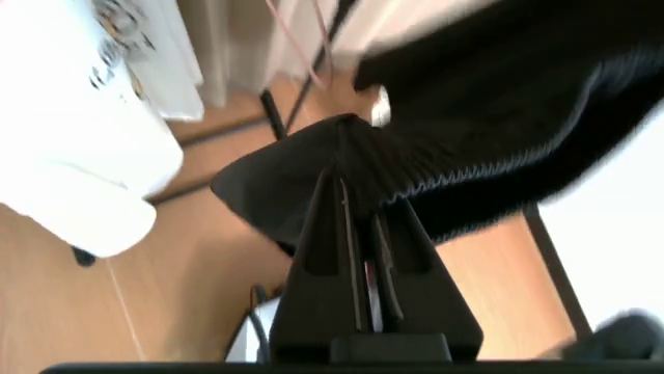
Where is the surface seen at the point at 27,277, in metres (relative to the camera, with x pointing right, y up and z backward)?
(-0.943, -0.289, -1.046)

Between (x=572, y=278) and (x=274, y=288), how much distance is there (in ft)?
4.34

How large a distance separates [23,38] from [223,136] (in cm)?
101.7

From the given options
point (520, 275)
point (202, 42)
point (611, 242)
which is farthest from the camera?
point (520, 275)

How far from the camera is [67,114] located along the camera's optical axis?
36.8 cm

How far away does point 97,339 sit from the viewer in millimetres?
1062

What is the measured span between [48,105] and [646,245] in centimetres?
167.7

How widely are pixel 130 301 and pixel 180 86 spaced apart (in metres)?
0.77

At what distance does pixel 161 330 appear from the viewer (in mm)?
1115

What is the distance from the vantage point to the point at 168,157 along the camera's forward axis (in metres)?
0.81

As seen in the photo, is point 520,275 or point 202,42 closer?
point 202,42

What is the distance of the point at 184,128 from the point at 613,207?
5.323 ft

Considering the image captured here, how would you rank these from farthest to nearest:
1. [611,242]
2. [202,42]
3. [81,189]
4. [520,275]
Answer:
1. [520,275]
2. [611,242]
3. [202,42]
4. [81,189]

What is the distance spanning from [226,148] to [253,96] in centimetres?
24.0

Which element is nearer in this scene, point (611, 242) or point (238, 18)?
point (238, 18)

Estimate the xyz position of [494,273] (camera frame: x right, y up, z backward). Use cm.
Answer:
(73.0, -39.1, -149.8)

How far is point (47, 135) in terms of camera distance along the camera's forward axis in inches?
12.78

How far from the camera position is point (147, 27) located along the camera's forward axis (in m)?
0.55

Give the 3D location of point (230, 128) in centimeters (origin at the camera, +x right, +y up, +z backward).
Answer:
(-37.8, 21.9, -130.2)

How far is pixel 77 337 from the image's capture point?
1050 mm

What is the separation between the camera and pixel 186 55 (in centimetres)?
77.3

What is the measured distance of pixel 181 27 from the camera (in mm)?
692

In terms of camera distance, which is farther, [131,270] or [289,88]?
[289,88]
